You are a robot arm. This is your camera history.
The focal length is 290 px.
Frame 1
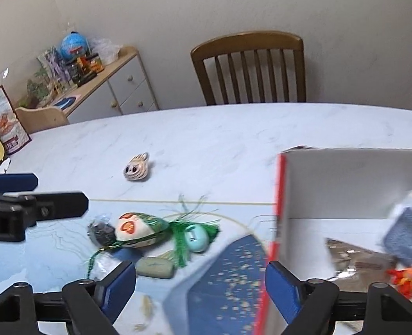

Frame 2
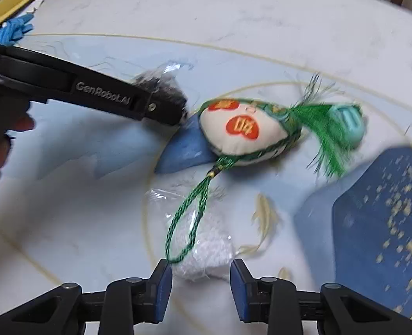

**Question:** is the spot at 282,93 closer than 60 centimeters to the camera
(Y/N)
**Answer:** Y

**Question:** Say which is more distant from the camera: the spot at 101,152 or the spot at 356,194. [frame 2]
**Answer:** The spot at 101,152 is more distant.

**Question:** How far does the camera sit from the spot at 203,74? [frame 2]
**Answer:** It's roughly 30.2 centimeters from the lens.

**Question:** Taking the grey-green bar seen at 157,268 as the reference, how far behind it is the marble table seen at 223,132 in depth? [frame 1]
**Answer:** Looks like 23.7 centimeters.

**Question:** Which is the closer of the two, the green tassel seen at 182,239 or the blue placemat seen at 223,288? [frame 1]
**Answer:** That would be the blue placemat.

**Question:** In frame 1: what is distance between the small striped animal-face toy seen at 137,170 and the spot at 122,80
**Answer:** Close to 82.3 centimeters.

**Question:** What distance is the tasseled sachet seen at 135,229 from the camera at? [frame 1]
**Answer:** Close to 37.5 centimeters.

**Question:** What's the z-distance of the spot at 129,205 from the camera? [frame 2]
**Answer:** It's about 22.2 centimeters away.

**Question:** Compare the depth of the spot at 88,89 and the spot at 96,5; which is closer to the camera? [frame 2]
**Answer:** Closer: the spot at 88,89

